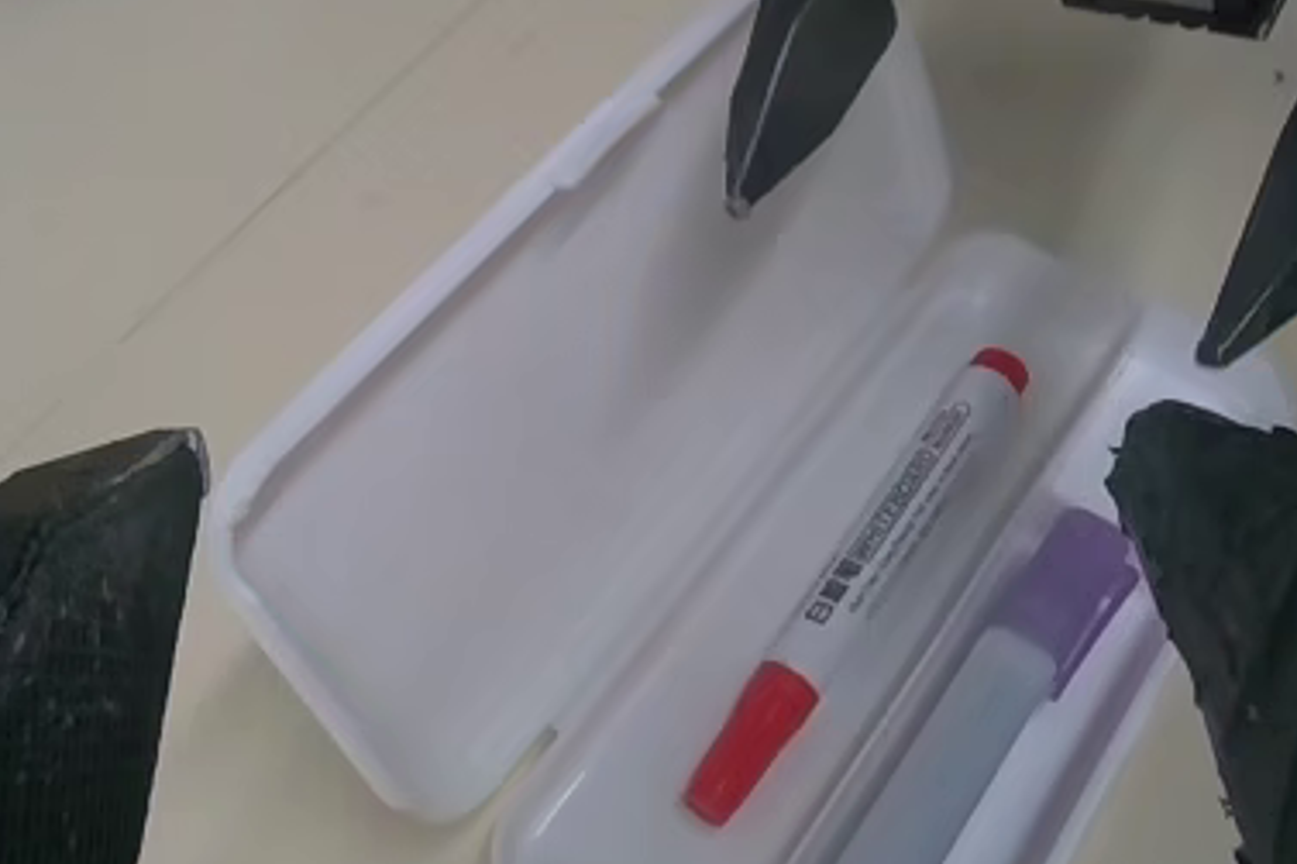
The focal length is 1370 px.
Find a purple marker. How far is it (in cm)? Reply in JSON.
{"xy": [1064, 593], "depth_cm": 27.5}
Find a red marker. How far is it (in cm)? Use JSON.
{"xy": [975, 411], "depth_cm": 30.9}
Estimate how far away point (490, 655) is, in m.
0.255
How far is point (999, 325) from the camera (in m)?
0.332
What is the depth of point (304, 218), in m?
0.373
